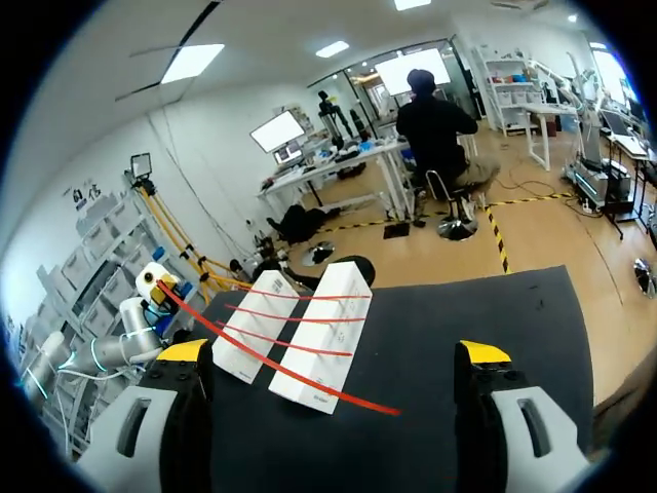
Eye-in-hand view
<question>The surface at (344, 283) or the surface at (466, 189), which one's closer?</question>
<answer>the surface at (344, 283)</answer>
<question>What depth does the camera see the surface at (269, 299) at?</question>
<answer>approx. 0.50 meters</answer>
<question>Find the real distance, not the image one, between the surface at (216, 149) and the surface at (344, 283).</question>
<answer>approx. 3.13 meters</answer>
